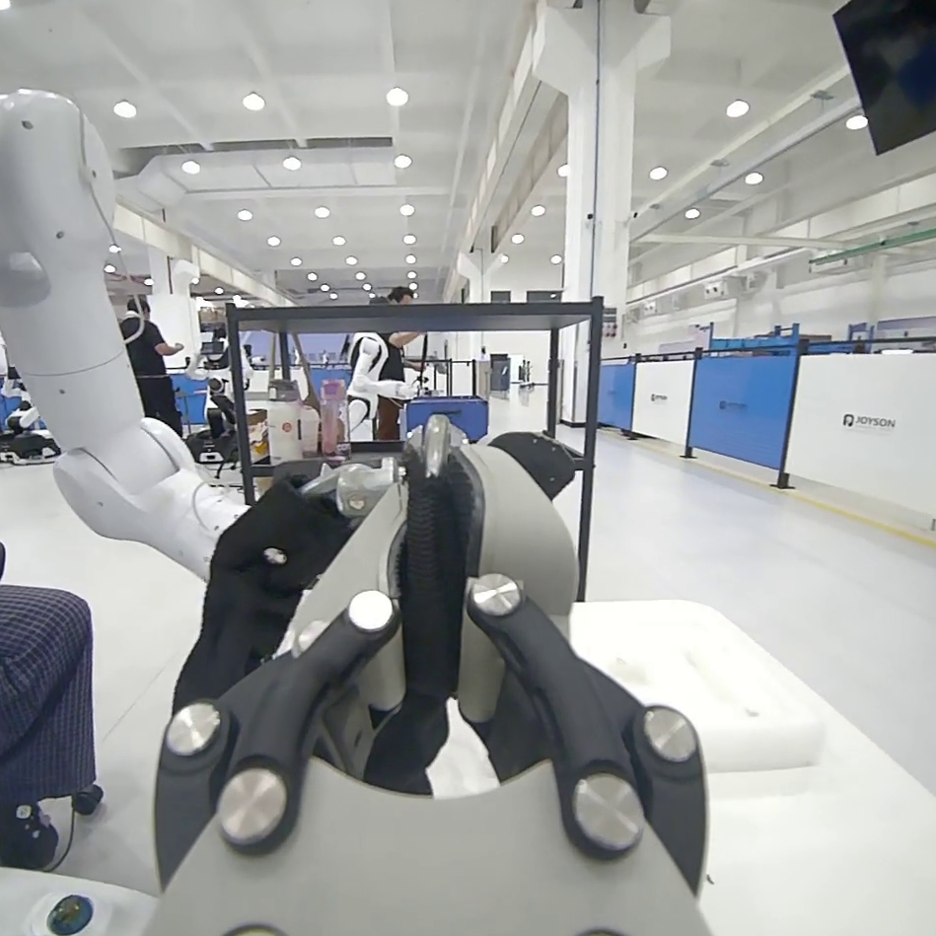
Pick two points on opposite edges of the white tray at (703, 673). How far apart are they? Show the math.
Physical size ~ 26.7 cm
Opposite edges: (616, 602), (800, 767)
Size in the image = sqrt((800 - 616)**2 + (767 - 602)**2) = 247 px
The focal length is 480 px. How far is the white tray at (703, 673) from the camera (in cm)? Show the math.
Depth = focal length * physical size / size in the image = 480 * 26.7 / 247 = 51.9 cm
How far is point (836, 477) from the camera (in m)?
3.307
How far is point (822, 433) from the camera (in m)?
3.408
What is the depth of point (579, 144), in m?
4.768
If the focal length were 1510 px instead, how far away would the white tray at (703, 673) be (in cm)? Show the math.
Depth = focal length * physical size / size in the image = 1510 * 26.7 / 247 = 163.2 cm
